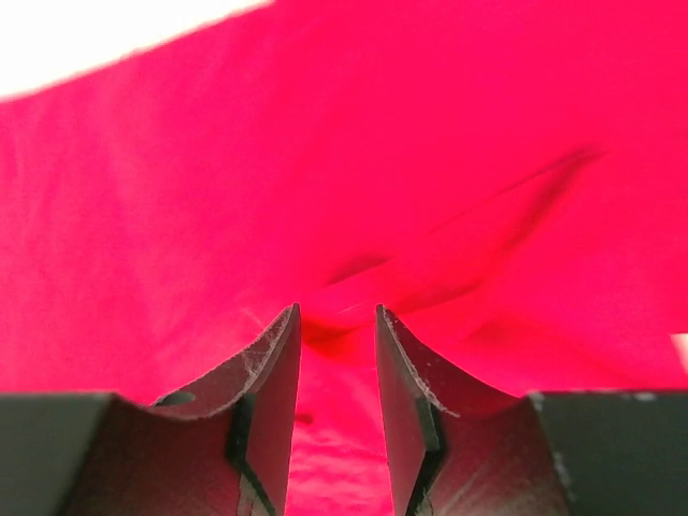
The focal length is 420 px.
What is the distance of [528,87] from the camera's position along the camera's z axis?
0.191 m

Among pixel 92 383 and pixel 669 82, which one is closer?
pixel 669 82

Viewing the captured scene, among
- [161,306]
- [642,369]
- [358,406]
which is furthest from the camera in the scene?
[161,306]

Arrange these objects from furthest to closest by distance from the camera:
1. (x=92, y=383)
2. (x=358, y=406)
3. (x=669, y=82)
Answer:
(x=92, y=383)
(x=358, y=406)
(x=669, y=82)

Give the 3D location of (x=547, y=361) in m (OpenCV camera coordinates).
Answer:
(0.104, 0.052, 0.212)

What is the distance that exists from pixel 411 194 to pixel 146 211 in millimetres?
172

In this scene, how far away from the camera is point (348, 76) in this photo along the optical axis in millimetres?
215

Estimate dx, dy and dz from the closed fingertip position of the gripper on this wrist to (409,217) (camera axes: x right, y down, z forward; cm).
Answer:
(3.7, -4.2, 7.1)

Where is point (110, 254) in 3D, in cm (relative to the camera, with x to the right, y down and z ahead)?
(-16.0, -0.3, 28.9)

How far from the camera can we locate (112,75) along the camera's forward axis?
0.860ft

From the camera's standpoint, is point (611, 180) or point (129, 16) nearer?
point (611, 180)

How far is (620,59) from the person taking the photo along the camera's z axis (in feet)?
0.587

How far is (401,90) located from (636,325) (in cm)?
16.0

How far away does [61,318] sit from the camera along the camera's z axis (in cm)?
31.6

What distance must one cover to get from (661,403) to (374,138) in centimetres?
19.8

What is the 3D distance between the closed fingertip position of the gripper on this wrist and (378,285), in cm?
8.7

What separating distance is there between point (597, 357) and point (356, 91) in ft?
0.587

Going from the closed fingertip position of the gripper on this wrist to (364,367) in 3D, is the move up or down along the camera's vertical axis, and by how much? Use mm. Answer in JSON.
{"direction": "down", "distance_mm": 42}

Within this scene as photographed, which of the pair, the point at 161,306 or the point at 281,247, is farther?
the point at 161,306

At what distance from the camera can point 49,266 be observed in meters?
0.309

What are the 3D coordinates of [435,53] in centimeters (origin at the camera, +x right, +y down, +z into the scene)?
(4.5, -9.8, 20.0)

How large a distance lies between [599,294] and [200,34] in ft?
0.830

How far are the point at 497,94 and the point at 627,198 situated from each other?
7.5cm

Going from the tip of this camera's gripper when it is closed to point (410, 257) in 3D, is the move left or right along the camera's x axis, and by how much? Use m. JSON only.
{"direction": "right", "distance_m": 0.038}

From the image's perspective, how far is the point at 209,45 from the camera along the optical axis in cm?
23.7

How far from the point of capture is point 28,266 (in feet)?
1.040

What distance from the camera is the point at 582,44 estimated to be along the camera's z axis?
7.17 inches
